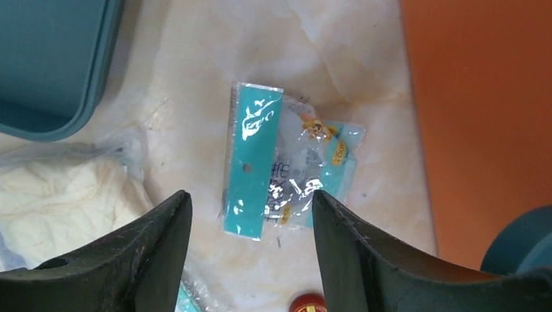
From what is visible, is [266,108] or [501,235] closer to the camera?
[501,235]

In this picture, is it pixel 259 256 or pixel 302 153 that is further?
pixel 259 256

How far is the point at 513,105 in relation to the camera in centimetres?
11.1

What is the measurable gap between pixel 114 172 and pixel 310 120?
0.10 m

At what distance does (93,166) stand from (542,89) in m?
0.17

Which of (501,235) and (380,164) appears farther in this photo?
(380,164)

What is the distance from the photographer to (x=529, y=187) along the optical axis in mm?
113

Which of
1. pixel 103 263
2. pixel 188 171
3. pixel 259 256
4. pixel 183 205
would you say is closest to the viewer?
pixel 103 263

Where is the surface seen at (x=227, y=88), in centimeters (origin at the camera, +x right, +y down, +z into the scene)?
(-2.4, -3.4, 17.1)

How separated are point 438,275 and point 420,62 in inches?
5.03

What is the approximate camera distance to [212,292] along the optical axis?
207 millimetres

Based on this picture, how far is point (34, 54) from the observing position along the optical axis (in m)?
0.15

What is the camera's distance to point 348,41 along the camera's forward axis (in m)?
0.17

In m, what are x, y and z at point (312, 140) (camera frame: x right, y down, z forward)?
(0.017, -0.008, 0.171)

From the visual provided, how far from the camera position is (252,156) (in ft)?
0.54

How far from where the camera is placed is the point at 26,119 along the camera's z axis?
146 millimetres

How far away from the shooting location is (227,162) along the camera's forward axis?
0.602ft

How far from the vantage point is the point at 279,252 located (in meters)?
0.20

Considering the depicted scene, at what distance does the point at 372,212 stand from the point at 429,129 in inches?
2.26

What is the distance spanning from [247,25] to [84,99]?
8.0cm

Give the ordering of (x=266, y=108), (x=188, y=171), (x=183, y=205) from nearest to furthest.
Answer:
1. (x=183, y=205)
2. (x=266, y=108)
3. (x=188, y=171)

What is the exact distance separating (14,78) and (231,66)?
0.10m

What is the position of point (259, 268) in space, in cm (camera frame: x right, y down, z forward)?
(-1.0, 6.7, 20.6)
